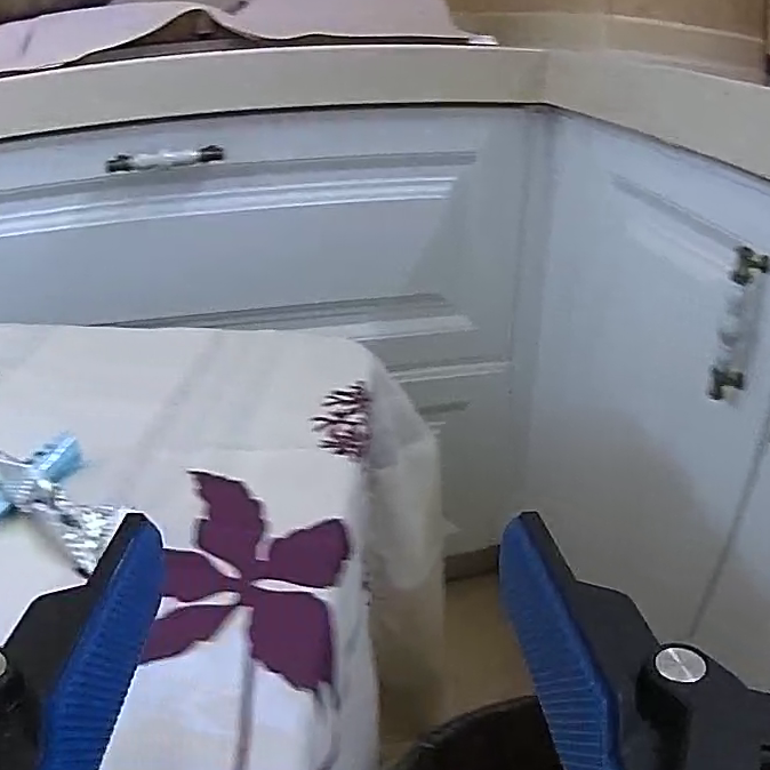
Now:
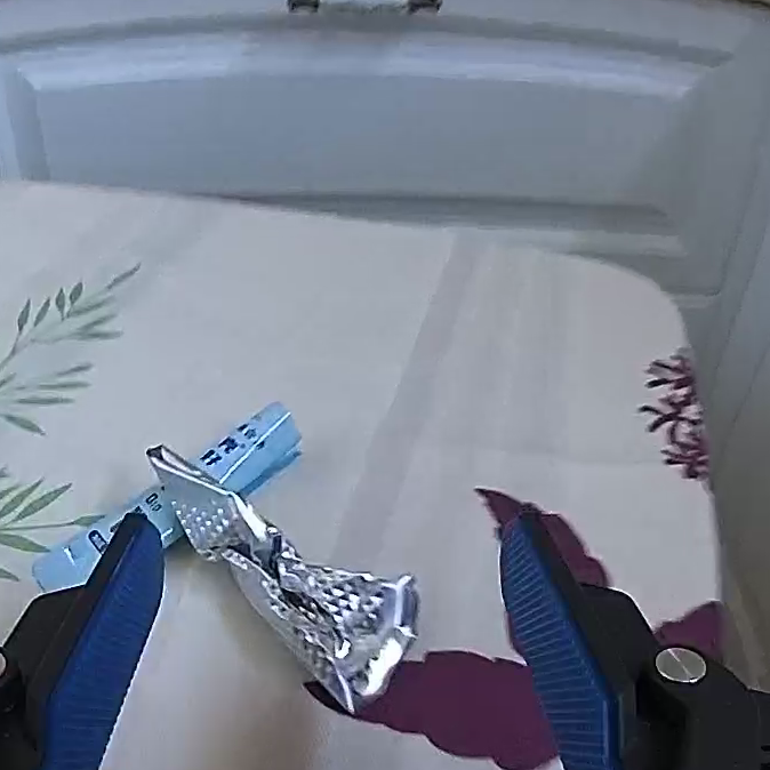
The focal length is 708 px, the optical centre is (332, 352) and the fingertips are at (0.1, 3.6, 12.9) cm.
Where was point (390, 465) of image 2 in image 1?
[137, 463]
